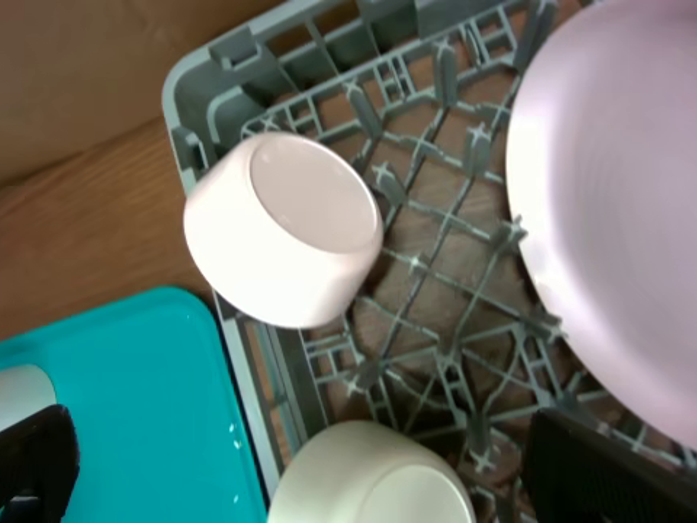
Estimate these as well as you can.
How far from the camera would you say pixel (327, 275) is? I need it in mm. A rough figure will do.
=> Around 242 millimetres.
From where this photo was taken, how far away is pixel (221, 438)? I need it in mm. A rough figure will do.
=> Around 366 millimetres.
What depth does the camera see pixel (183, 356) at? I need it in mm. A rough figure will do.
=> Around 378 millimetres.
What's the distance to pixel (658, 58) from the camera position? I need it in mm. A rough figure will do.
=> Around 199 millimetres.
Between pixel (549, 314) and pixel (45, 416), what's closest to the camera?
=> Pixel (45, 416).
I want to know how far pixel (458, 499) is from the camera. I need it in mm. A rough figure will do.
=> Around 254 millimetres.
